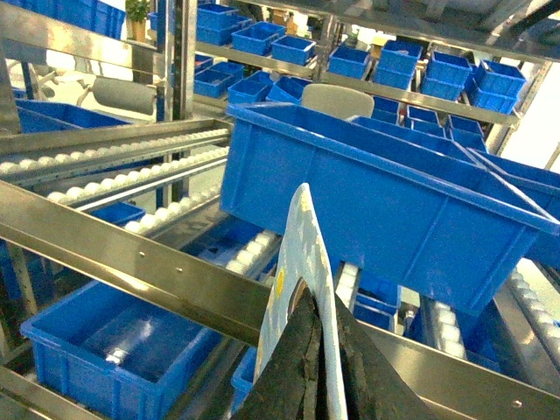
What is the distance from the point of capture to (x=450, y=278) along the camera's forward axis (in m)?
0.517

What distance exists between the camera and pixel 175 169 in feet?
2.804

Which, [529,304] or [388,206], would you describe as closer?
[388,206]

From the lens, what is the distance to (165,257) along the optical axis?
463 mm

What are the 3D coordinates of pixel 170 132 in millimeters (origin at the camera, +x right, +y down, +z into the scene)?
(-391, -287, 1160)

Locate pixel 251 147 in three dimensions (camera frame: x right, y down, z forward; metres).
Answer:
(-0.056, -0.110, 0.541)

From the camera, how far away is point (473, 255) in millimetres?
494

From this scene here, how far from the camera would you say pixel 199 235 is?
591mm

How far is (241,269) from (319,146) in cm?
20.9

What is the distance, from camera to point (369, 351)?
0.237 ft

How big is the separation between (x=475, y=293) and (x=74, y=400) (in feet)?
2.918

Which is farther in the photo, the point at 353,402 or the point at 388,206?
the point at 388,206

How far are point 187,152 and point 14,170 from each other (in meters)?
0.592

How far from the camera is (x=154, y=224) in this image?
573 mm

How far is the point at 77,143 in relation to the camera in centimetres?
84.0

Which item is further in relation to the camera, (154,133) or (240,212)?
(154,133)

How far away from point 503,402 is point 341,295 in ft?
0.725
